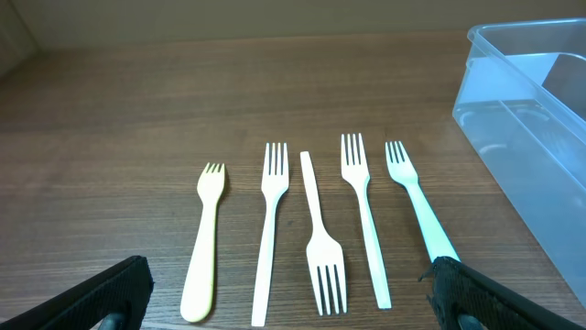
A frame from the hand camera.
To reach the fork container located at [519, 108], the hand has to go right.
In the pointing direction, the distance still to close between the jaws and the pale utensil handle located at [440, 248] is 11 centimetres.
I need to move sideways to line up with the pale utensil handle located at [440, 248], and the move is 12 centimetres to the right.
Depth-wise, along the approach, the white fork located at [354, 166] lies in front of the fingers by 20 centimetres.
